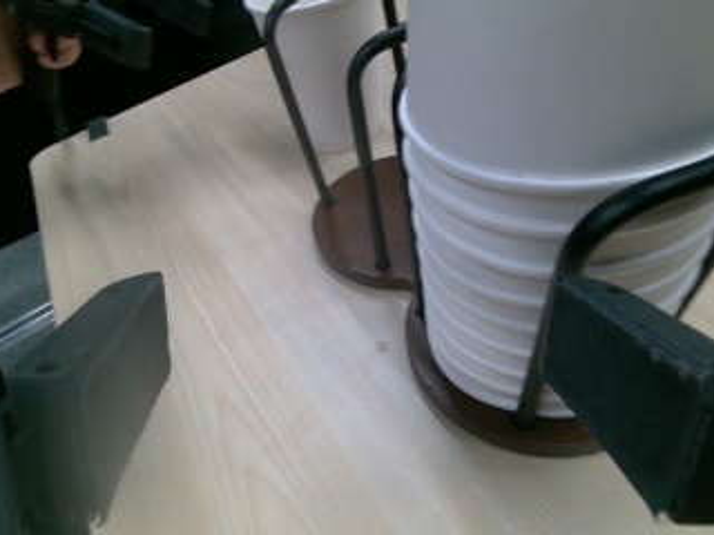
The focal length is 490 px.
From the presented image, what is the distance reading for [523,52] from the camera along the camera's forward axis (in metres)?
0.098

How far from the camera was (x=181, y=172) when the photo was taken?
1.256 feet

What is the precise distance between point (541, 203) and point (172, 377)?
7.96 inches

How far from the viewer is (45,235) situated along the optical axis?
0.363 meters

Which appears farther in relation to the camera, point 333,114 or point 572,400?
point 333,114

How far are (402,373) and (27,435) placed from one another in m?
0.180

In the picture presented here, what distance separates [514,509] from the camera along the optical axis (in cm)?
18.0

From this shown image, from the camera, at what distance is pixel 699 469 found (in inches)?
2.65

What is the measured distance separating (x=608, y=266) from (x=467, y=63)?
0.206 feet

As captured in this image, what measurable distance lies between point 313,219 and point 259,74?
259mm

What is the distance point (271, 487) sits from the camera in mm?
199

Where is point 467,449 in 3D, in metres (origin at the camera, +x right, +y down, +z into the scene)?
(0.043, 0.072, 0.198)

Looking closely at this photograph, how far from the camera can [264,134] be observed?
39.6cm

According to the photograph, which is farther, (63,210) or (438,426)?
(63,210)

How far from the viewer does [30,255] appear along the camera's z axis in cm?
137.8

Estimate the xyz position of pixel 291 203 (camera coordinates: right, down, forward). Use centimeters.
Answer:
(-4.5, -4.3, 32.6)

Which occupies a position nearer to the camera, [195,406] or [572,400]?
[572,400]
